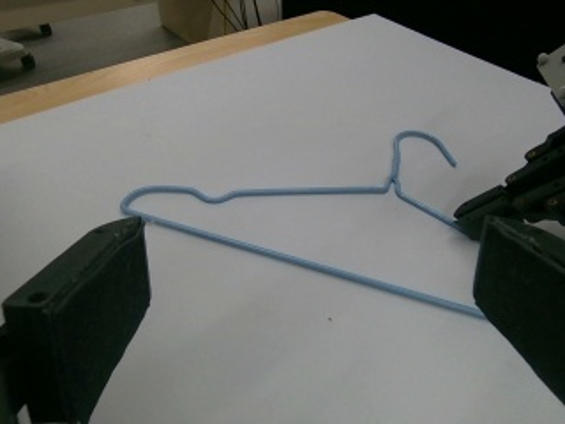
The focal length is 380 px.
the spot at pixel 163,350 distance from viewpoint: 0.22 m
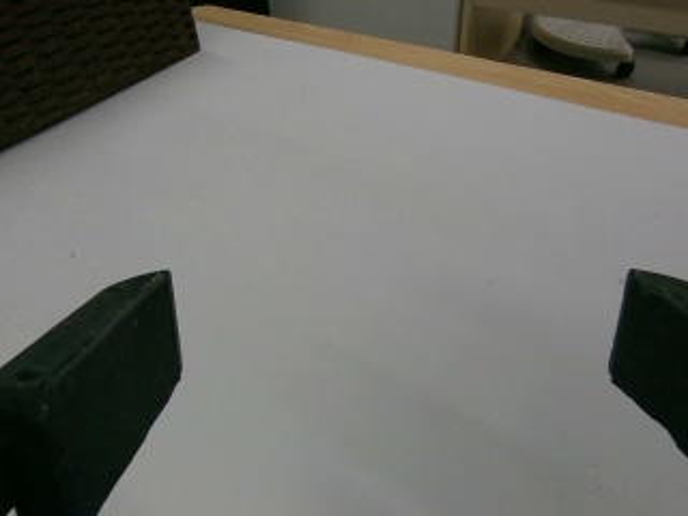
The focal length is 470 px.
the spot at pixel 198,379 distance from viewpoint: 0.23 m
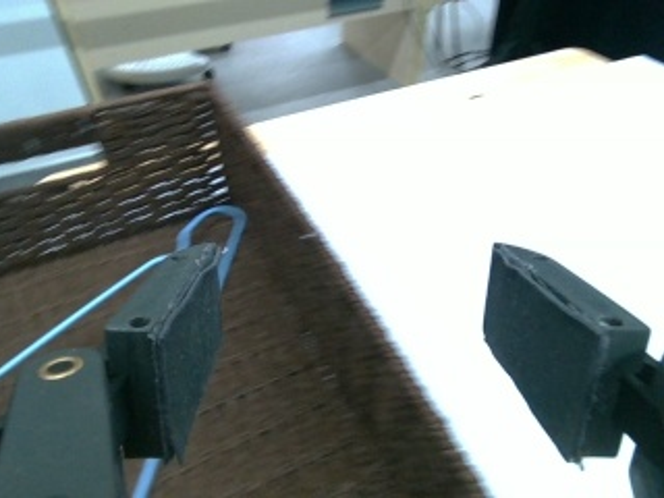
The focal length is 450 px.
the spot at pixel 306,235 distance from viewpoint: 0.23 m
